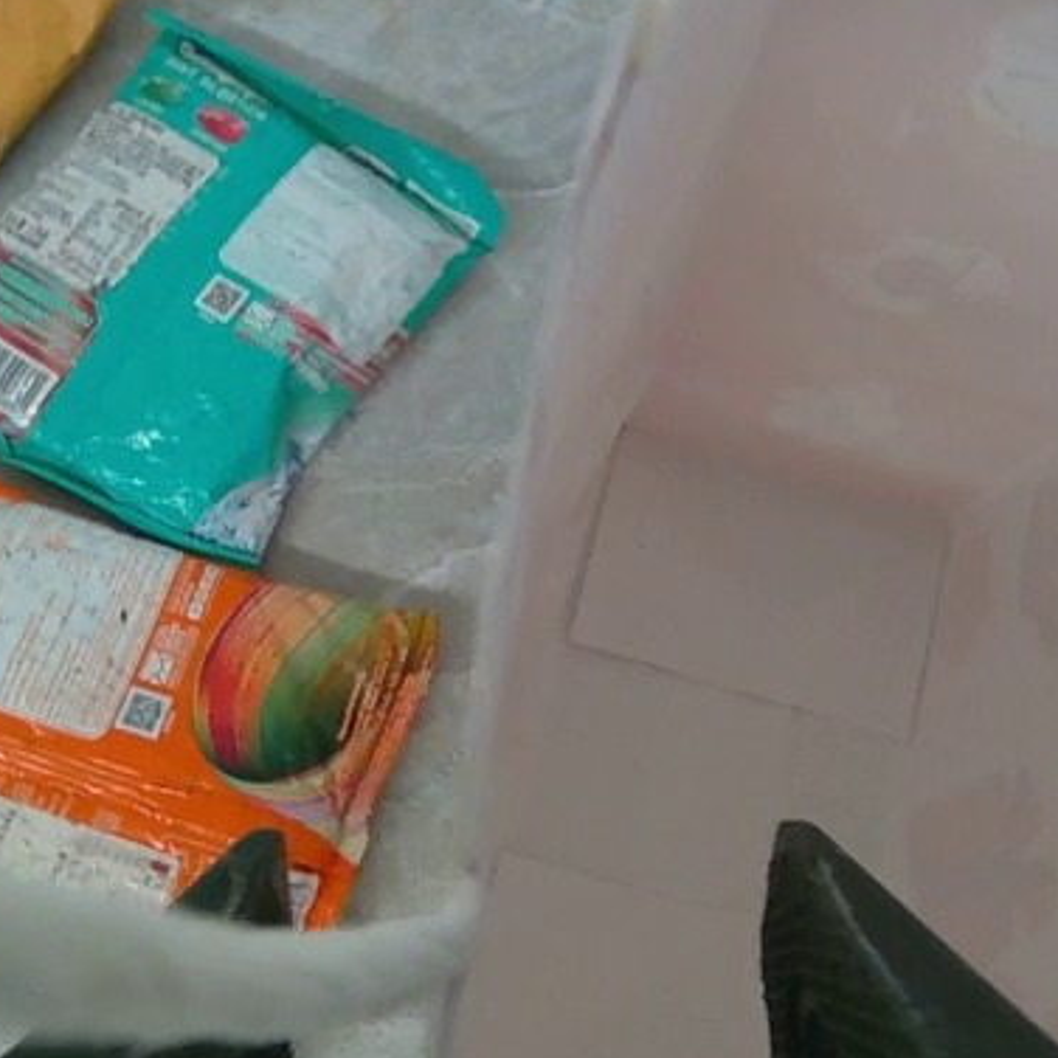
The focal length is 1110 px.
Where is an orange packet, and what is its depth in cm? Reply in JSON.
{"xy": [83, 704], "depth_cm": 29.4}
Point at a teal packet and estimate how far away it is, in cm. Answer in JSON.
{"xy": [206, 282], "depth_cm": 32.7}
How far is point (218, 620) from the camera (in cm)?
30.5
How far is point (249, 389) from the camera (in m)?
0.32
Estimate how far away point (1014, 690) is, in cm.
28.3
